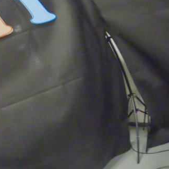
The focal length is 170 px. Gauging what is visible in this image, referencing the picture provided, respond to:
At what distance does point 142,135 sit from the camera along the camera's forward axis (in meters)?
1.313

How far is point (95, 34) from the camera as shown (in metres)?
0.939

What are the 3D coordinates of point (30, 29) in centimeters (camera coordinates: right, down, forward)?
(-24.4, -33.6, 80.7)

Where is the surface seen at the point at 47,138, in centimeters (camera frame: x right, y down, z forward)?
(-16.8, 29.4, 75.0)

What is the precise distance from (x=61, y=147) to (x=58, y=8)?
0.861 metres

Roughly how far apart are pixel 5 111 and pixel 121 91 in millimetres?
682

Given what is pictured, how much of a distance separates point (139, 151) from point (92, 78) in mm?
744

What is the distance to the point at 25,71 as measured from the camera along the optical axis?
0.755 metres

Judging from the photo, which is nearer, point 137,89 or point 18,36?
point 18,36

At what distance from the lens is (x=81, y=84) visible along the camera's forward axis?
83.9cm

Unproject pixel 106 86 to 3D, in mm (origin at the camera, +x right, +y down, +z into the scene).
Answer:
(127, 10, 948)

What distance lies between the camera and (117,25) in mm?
909

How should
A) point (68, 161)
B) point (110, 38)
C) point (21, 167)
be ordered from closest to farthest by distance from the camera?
point (21, 167) → point (68, 161) → point (110, 38)

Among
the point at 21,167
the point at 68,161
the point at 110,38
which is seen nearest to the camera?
the point at 21,167

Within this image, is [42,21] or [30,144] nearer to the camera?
[30,144]

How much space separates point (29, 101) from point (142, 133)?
3.449ft

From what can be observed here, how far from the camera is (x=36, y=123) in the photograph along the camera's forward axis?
28.65 inches

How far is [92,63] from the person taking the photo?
0.890m

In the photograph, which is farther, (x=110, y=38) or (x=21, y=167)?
(x=110, y=38)

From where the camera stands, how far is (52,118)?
29.89 inches

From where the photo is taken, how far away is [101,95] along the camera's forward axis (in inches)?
35.94

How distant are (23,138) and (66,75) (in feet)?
1.314

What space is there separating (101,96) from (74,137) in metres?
0.284
